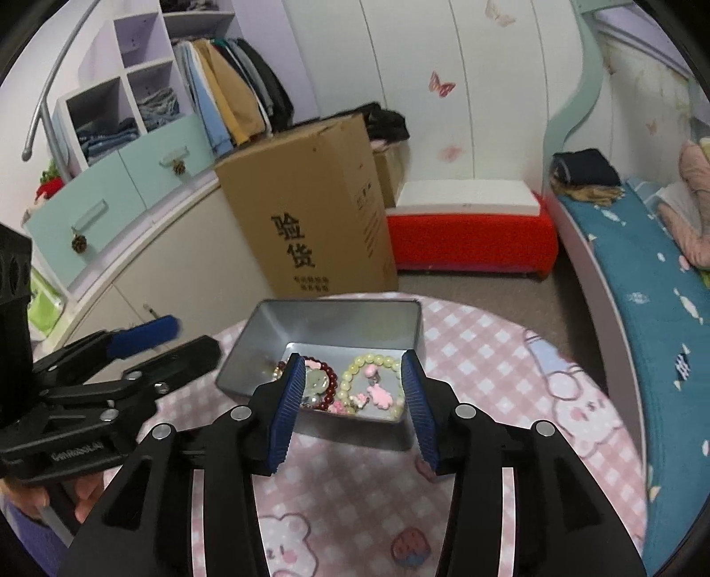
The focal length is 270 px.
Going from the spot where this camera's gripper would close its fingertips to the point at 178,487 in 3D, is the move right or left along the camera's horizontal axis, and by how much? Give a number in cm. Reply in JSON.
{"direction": "left", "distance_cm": 4.8}

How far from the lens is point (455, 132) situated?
3.617ft

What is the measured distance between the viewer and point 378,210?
3.298ft

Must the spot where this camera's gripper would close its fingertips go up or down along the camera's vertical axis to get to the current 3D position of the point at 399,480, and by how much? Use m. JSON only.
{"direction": "down", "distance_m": 0.099}

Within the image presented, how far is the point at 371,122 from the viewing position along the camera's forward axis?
0.94 m

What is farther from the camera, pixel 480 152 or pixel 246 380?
pixel 480 152

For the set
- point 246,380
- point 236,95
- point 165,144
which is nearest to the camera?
point 246,380

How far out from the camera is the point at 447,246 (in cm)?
116.5

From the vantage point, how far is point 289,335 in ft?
0.90

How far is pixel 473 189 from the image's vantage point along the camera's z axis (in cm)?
113.9

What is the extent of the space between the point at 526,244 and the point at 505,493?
116.4 centimetres

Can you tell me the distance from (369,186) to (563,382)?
2.836 ft

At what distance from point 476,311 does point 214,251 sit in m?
0.88

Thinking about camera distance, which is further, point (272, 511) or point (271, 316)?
point (271, 316)

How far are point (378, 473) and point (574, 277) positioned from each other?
1.48 meters

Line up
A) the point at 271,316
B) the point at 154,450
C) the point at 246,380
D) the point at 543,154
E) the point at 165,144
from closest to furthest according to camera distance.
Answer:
the point at 154,450 → the point at 246,380 → the point at 271,316 → the point at 165,144 → the point at 543,154

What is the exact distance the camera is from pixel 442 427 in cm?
7.2

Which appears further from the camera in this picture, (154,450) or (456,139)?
(456,139)

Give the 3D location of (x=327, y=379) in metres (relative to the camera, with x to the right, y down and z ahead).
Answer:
(-0.020, 0.074, 0.232)

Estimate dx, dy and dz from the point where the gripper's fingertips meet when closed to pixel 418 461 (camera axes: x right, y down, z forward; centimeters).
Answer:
(5.0, 8.7, 4.3)

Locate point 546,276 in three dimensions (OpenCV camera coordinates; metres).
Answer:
(0.969, -0.092, 1.106)

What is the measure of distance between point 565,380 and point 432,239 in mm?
1056

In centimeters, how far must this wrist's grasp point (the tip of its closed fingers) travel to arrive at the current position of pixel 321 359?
13.9

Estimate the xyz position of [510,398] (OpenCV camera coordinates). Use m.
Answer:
(0.130, 0.084, 0.184)

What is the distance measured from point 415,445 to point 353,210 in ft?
2.34

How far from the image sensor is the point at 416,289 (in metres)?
1.33

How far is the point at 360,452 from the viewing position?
18.9 centimetres
